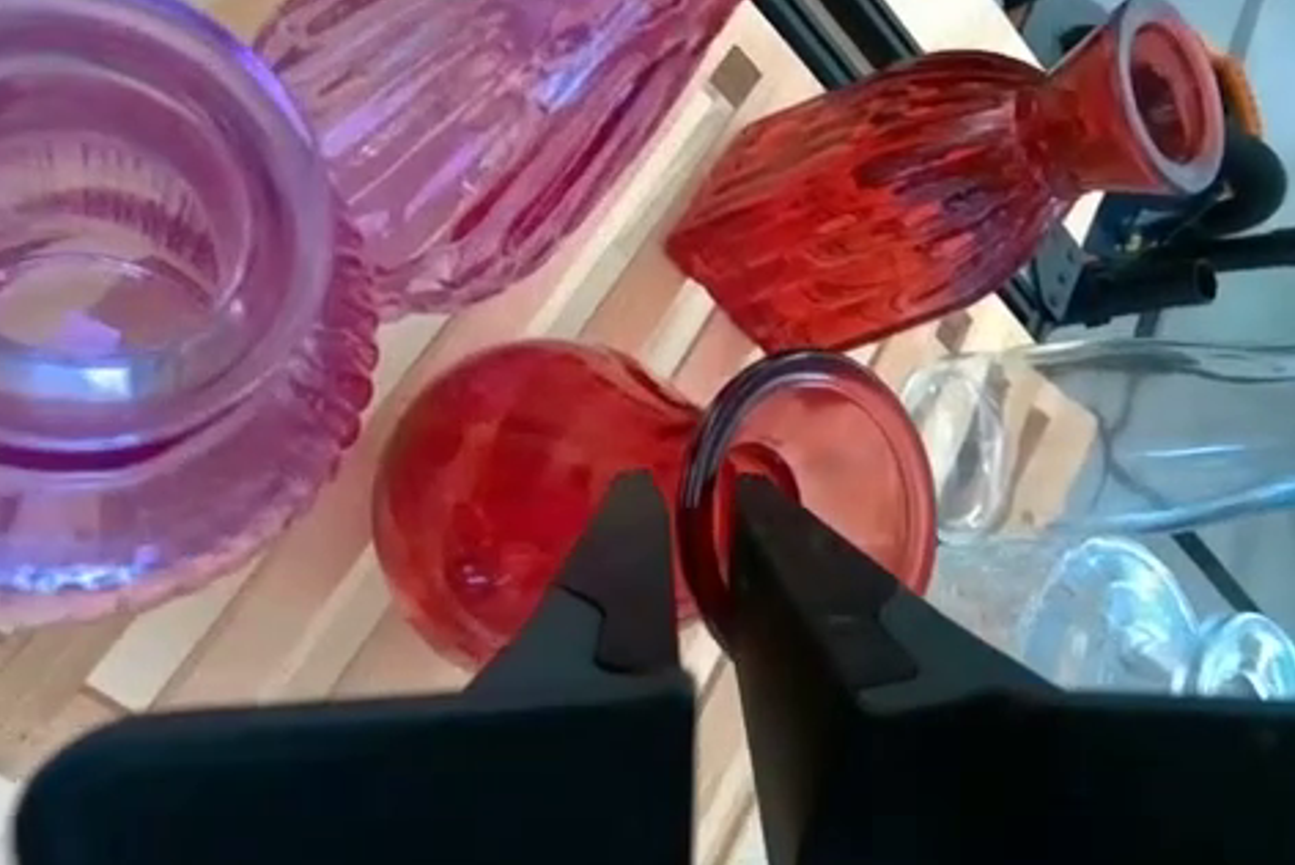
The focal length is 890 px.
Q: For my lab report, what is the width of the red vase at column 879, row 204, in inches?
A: Just about 2.0 inches.
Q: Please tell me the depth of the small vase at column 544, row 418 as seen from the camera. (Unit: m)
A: Somewhere near 0.149 meters.
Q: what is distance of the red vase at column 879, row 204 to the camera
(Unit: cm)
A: 18.9 centimeters from the camera.
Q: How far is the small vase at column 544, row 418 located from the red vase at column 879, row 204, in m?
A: Looks like 0.091 meters.
